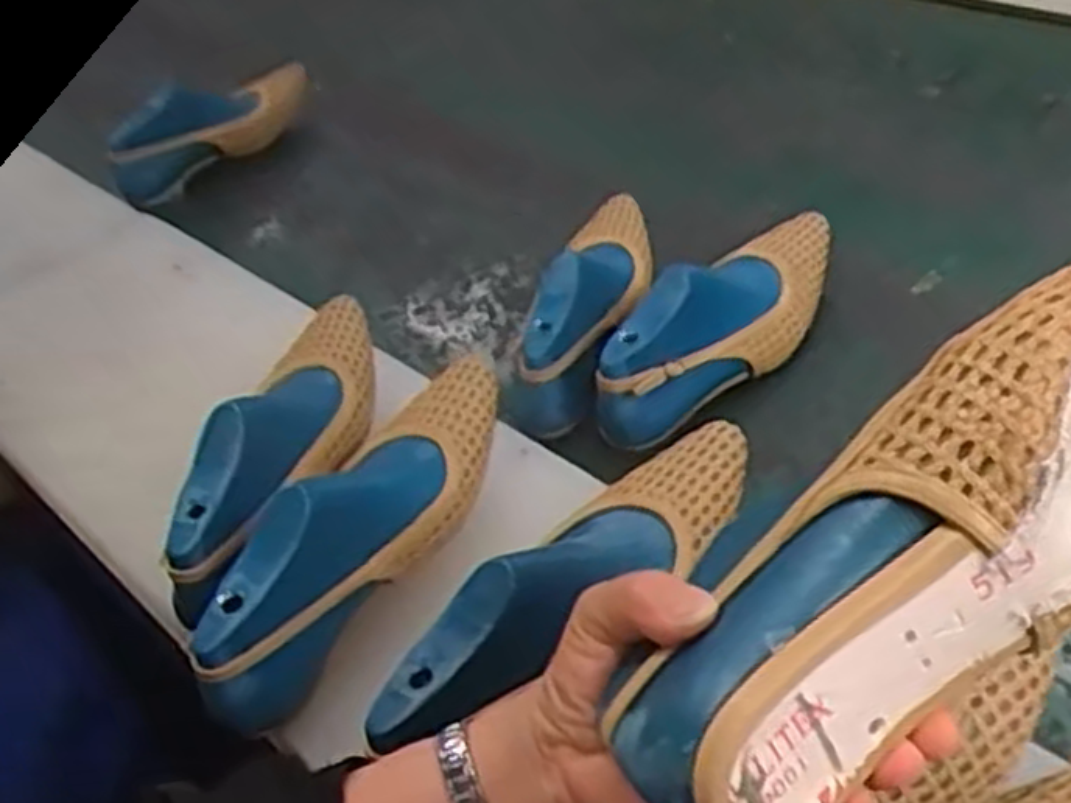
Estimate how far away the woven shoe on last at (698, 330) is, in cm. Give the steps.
Opposite edges: (595, 401), (830, 250)
Real span ≈ 19.8 cm
Apparent span = √((830 - 595)² + (401 - 250)²) = 279 px
Focal length ≈ 1090 px
Distance = focal length · real span / apparent span = 1090 · 19.8 / 279 = 77.4 cm
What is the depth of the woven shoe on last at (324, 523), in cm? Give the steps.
Opposite edges: (492, 368), (204, 701)
Real span ≈ 23.5 cm
Apparent span = √((492 - 204)² + (701 - 368)²) = 440 px
Distance = focal length · real span / apparent span = 1090 · 23.5 / 440 = 58.2 cm
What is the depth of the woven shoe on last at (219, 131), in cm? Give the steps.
Opposite edges: (111, 175), (304, 67)
Real span ≈ 20.4 cm
Apparent span = √((304 - 111)² + (175 - 67)²) = 221 px
Distance = focal length · real span / apparent span = 1090 · 20.4 / 221 = 100.6 cm
